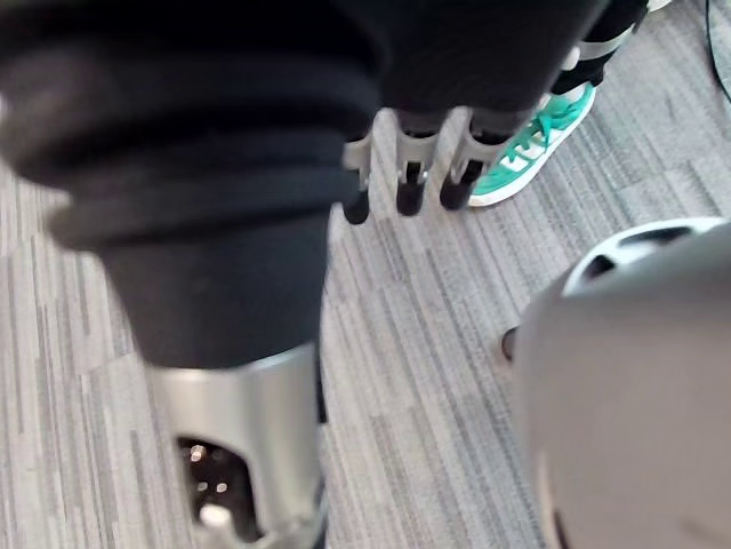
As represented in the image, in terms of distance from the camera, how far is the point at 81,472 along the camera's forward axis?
79.5 centimetres

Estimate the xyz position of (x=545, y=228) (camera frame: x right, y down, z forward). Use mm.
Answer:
(296, -90, 536)

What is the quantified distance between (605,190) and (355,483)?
0.608m

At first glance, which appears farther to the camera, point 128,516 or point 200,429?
point 128,516

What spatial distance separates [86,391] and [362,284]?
28.74 inches

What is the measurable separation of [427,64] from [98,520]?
3.513 feet

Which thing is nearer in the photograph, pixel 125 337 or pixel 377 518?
pixel 377 518

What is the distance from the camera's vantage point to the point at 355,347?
24.28 inches

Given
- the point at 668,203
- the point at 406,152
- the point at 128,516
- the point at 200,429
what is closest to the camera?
the point at 200,429

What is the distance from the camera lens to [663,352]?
0.141 m

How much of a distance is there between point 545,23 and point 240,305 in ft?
0.257

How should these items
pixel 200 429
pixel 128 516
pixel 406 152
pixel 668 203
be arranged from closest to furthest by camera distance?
pixel 200 429 → pixel 406 152 → pixel 668 203 → pixel 128 516

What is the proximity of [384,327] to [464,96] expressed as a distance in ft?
1.808

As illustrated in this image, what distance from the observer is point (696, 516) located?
0.408 feet

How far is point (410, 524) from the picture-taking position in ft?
1.772

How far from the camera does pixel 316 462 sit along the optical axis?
0.202ft

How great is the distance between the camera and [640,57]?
1.724ft

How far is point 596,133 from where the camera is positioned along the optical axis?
53.1 centimetres

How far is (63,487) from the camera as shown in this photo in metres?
0.809

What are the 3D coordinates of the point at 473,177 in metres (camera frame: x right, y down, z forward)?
(0.050, -0.046, 0.147)

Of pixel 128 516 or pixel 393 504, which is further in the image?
pixel 128 516

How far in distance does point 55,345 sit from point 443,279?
98.2 cm

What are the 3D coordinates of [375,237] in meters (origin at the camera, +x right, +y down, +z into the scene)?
(0.037, -0.090, 0.636)
